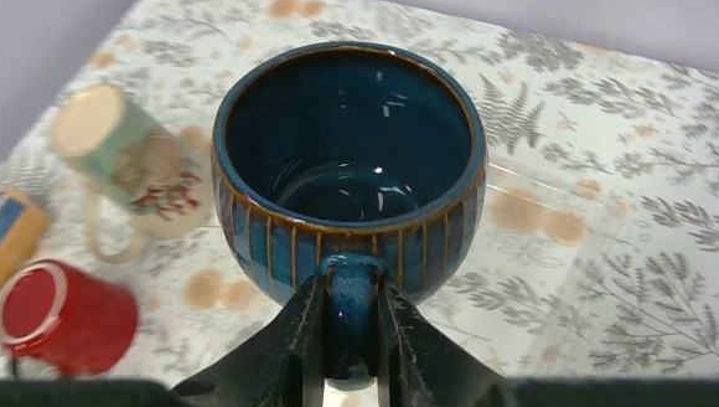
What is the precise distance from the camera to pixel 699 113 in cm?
43.6

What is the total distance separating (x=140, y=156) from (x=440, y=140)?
0.343 m

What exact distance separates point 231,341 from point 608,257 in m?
0.314

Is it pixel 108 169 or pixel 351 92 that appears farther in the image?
pixel 108 169

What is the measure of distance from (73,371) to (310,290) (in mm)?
441

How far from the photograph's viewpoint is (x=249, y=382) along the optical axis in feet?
0.246

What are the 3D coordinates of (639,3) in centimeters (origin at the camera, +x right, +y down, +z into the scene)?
(22.8, -16.3, 44.2)

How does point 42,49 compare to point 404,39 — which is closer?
point 404,39

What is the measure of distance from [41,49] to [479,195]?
2.462 feet

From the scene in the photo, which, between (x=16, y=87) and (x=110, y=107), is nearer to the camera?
(x=110, y=107)

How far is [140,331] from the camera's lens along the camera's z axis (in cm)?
49.2

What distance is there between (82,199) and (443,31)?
435 millimetres

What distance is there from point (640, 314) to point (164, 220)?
409 millimetres

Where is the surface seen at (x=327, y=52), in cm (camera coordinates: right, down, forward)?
(-1.0, -4.9, 17.8)

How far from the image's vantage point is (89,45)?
0.767 m

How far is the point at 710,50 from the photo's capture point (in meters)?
0.443

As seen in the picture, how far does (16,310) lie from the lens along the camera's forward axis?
434 mm

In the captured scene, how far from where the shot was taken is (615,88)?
0.469 m

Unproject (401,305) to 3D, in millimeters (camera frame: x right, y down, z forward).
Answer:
(9, 22, 116)

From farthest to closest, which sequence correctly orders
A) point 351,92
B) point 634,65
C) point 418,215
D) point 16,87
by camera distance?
point 16,87
point 634,65
point 351,92
point 418,215

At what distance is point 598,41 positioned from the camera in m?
0.497

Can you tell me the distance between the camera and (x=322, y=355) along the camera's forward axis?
13.0 cm

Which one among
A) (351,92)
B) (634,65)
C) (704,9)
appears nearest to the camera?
(351,92)
